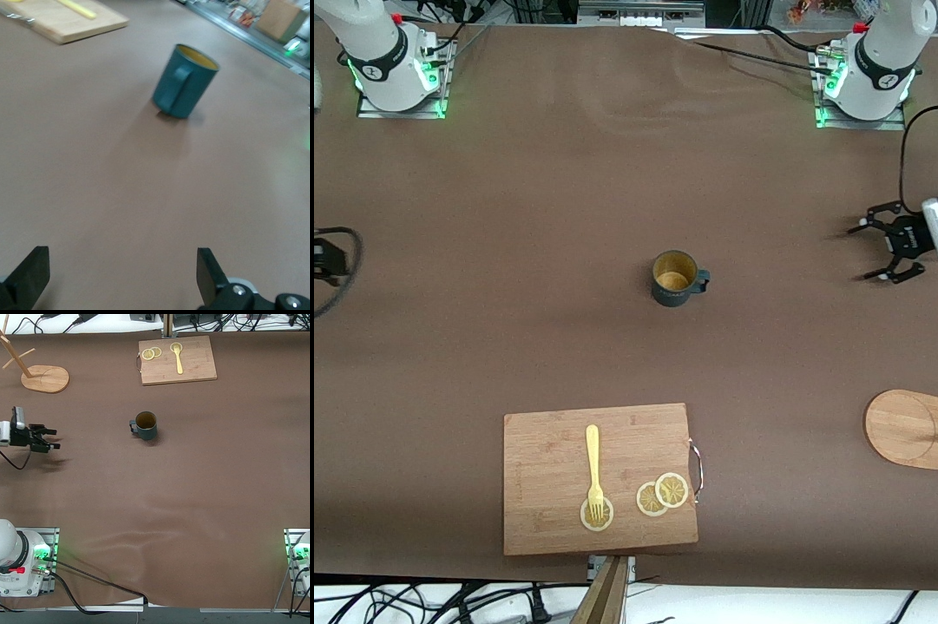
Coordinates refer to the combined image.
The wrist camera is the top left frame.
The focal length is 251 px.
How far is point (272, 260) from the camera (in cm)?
27.3
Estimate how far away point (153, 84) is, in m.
0.49
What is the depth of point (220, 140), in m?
0.43
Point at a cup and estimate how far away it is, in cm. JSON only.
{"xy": [184, 80], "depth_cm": 36.6}
